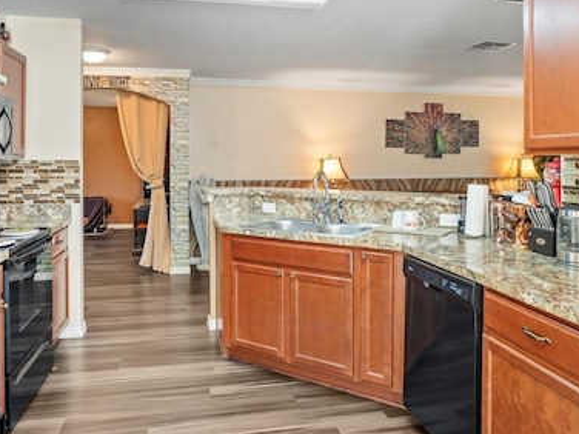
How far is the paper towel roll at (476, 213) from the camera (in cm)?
256.6
